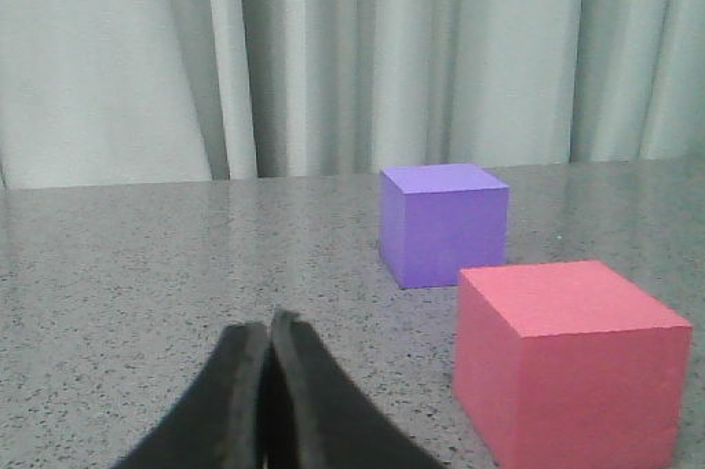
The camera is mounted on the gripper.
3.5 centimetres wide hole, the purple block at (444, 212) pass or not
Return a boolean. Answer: False
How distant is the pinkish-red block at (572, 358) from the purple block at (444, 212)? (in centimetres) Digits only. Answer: 16.7
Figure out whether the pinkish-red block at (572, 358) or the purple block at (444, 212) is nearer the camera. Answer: pinkish-red block
